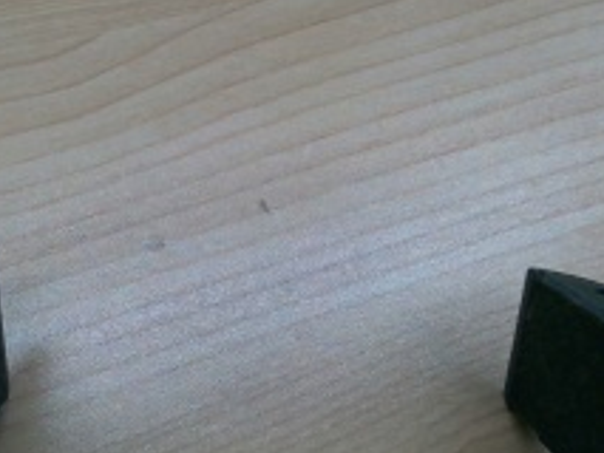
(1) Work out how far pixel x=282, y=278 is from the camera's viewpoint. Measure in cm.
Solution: 11.4 cm.
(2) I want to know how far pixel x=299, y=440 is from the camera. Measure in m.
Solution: 0.100 m.
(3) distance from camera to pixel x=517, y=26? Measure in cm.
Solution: 15.7 cm.
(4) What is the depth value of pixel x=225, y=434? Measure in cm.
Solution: 9.8 cm.
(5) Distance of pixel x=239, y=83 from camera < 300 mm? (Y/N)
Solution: Y.
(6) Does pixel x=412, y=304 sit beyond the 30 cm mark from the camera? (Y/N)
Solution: N.
